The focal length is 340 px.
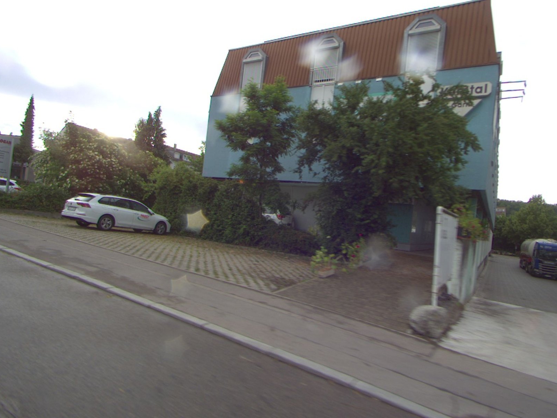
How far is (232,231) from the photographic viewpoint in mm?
15724

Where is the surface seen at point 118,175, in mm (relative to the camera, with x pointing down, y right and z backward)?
(-1933, -9585, -21288)

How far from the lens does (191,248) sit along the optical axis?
38.1 ft

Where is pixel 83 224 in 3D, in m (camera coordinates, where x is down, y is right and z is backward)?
(0.65, -8.27, -15.14)

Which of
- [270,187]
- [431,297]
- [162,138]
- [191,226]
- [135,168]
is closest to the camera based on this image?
[431,297]

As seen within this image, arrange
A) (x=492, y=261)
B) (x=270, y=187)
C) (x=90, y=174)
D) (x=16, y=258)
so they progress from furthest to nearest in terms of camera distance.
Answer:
(x=492, y=261), (x=90, y=174), (x=270, y=187), (x=16, y=258)

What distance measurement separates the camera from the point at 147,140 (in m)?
42.7

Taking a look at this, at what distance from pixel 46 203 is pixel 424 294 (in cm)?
1856

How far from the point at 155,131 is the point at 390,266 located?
39.7 m

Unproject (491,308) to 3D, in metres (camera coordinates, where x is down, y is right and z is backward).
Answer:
(2.99, 6.69, -10.32)

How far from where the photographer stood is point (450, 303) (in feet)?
23.0

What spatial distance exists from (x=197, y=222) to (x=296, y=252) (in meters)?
5.81

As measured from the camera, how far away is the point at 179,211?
57.6 ft

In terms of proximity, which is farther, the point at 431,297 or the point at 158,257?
the point at 158,257

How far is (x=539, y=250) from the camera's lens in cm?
3509

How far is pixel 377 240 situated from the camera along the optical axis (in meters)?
11.8

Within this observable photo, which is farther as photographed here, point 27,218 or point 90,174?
point 90,174

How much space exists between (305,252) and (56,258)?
8452 millimetres

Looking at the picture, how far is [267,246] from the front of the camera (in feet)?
48.4

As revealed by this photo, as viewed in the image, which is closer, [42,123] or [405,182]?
[405,182]

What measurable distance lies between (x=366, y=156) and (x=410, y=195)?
163 cm

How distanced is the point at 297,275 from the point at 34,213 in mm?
15350

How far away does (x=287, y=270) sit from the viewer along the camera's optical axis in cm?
946
